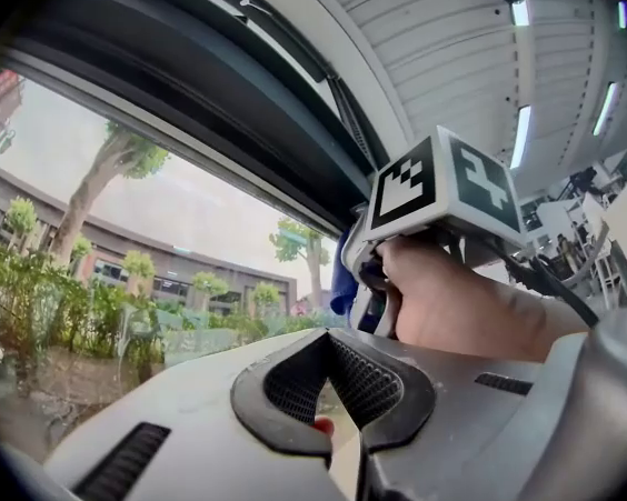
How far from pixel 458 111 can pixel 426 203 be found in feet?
8.417

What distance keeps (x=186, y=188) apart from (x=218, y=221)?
4.6 cm

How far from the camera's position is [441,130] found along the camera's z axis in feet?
0.212

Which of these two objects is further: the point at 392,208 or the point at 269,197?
the point at 269,197

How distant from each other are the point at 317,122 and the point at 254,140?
0.260 ft

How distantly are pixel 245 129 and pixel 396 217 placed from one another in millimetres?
152

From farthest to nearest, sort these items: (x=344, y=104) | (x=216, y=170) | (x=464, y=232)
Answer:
(x=344, y=104) > (x=216, y=170) > (x=464, y=232)

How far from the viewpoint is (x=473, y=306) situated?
0.203 feet

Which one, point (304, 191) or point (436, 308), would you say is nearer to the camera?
point (436, 308)

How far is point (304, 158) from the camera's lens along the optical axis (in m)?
0.167

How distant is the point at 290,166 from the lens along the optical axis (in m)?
0.175

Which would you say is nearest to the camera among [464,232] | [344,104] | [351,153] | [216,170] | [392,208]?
[464,232]

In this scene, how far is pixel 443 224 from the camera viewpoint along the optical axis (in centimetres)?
6.3

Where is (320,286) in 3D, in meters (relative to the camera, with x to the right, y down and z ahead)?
(0.010, 0.053, 0.246)

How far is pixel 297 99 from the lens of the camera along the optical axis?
146mm

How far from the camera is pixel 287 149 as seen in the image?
156 mm

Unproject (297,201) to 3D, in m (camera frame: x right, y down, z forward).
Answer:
(-0.021, -0.063, 0.213)

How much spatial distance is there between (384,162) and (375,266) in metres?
0.277

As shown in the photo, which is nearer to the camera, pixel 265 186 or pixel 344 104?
pixel 265 186

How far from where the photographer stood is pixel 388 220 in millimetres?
92

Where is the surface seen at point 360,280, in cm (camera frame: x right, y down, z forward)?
(3.6, 2.3, 12.3)

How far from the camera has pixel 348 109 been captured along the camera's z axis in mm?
382

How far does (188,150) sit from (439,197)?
203 millimetres
